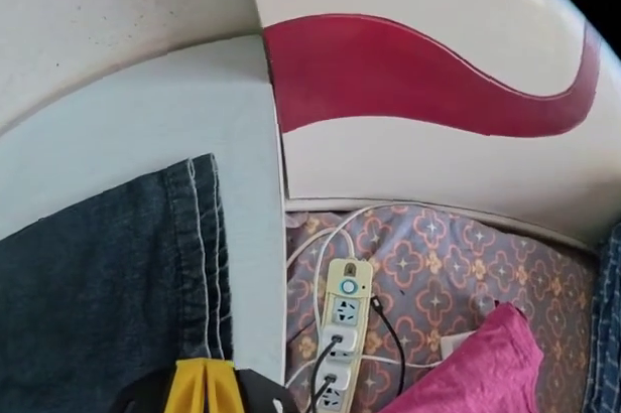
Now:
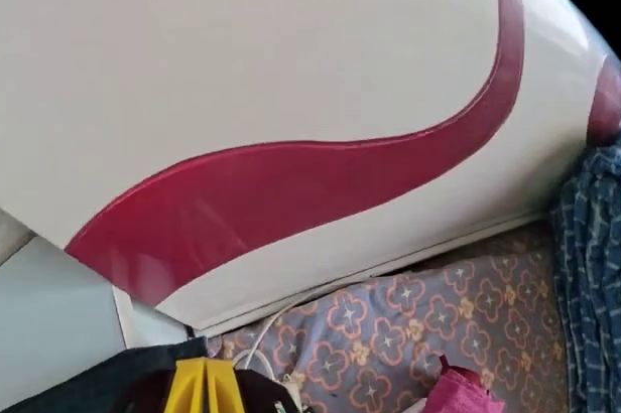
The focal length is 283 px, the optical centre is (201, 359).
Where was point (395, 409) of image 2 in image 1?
[450, 329]
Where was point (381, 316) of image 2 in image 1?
[455, 245]
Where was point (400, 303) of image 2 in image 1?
[472, 242]
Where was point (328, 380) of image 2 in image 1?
[400, 276]
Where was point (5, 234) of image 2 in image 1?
[160, 36]
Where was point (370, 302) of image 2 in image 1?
[449, 228]
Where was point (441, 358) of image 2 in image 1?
[495, 302]
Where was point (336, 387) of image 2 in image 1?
[406, 285]
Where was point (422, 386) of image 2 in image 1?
[475, 321]
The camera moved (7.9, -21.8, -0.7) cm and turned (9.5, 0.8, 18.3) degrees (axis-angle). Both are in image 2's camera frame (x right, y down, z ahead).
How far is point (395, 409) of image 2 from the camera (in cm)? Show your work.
In image 1: (450, 329)
Lens distortion: too large to triangulate
Depth ≈ 42.9 cm
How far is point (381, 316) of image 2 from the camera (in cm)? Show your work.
In image 1: (455, 245)
Lens distortion: too large to triangulate
Depth ≈ 43.9 cm
